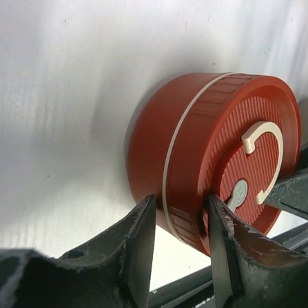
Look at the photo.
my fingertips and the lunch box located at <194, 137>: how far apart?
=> 1.5 inches
